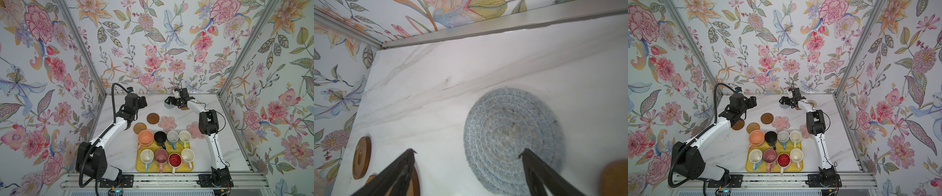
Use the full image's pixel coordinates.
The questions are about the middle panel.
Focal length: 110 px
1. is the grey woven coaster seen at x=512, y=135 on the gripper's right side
Yes.
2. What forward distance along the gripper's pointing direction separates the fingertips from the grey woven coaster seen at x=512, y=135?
Approx. 26 millimetres.
